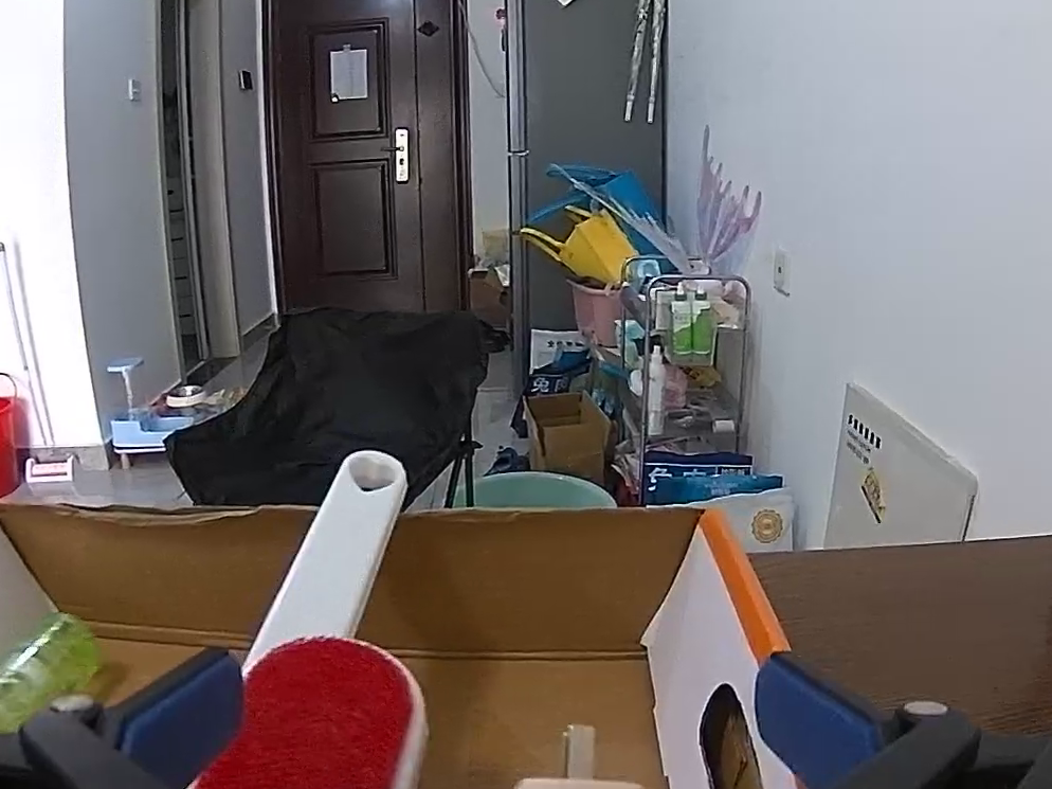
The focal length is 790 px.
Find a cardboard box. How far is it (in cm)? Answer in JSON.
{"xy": [566, 426], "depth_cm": 211.2}
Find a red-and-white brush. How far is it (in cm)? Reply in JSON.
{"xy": [320, 765], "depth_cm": 18.0}
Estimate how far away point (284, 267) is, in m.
4.394
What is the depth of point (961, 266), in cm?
88.0
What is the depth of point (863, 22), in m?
1.045
